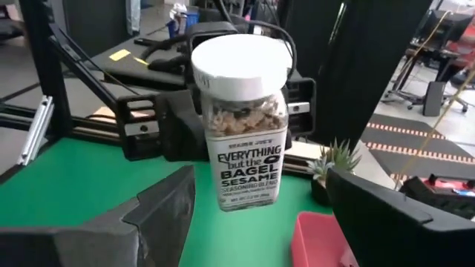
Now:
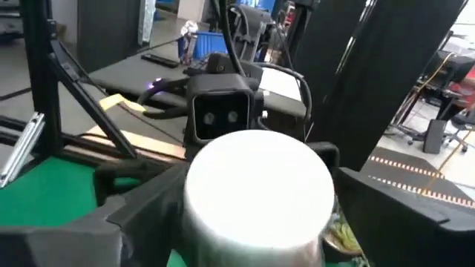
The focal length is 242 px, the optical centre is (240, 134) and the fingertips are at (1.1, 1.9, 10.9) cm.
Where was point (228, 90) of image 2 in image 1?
[219, 31]
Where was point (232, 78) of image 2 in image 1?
[222, 24]
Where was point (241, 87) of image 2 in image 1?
[231, 29]
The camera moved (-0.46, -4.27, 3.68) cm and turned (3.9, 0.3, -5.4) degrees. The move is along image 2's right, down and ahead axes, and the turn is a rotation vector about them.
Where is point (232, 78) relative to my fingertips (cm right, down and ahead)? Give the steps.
Same point in image 1: (222, 24)
Lens distortion: small
Corrected for the turn = (222, 24) rotated by (-3.9, -0.3, 5.4) degrees = (231, 42)
Disparity in y = 42 − 78 = -36 px
Pixels from centre = 42 − 134 = -92 px
Depth = (focal length × move down − pixels from centre × move ahead) / disparity = (242 × (-4.27) − (-92) × 3.68) / (-36) = (-1033.34 − (-338.56)) / (-36) = -694.78 / (-36) = 19.3 cm
Right of the camera = (x − centre x) × depth / focal length = (232 − 240) × 19.3 / 242 = -0.6 cm
Down from the camera = (y − centre y) × depth / focal length = (78 − 134) × 19.3 / 242 = -4.5 cm
Offset = (right, down, depth) − fingertips = (-0.6, -4.5, 19.3) − (1.1, 1.9, 10.9) = (-1.7, -6.4, 8.4) cm
Between the fingers? no
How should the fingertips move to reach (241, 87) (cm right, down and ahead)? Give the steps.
Same point in image 1: (231, 29)
Lens distortion: small
Corrected for the turn = (231, 29) rotated by (-3.9, -0.3, 5.4) degrees = (239, 48)
Disparity in y = 48 − 87 = -39 px
Pixels from centre = 48 − 134 = -86 px
Depth = (focal length × move down − pixels from centre × move ahead) / disparity = (242 × (-4.27) − (-86) × 3.68) / (-39) = (-1033.34 − (-316.48)) / (-39) = -716.86 / (-39) = 18.4 cm
Right of the camera = (x − centre x) × depth / focal length = (241 − 240) × 18.4 / 242 = 0.1 cm
Down from the camera = (y − centre y) × depth / focal length = (87 − 134) × 18.4 / 242 = -3.6 cm
Offset = (right, down, depth) − fingertips = (0.1, -3.6, 18.4) − (1.1, 1.9, 10.9) = (-1.0, -5.5, 7.5) cm
Between the fingers? no
